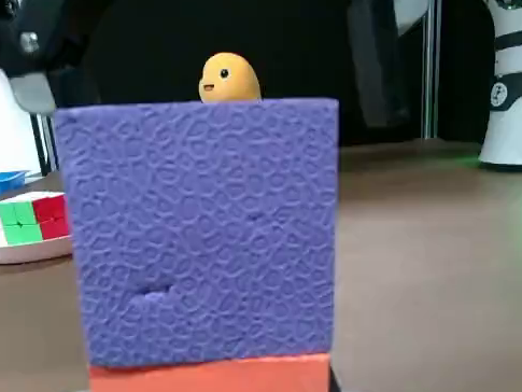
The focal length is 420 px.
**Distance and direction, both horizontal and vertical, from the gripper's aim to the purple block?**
left by 0.1 in, then up by 2.5 in

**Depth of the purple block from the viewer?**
3.6 in

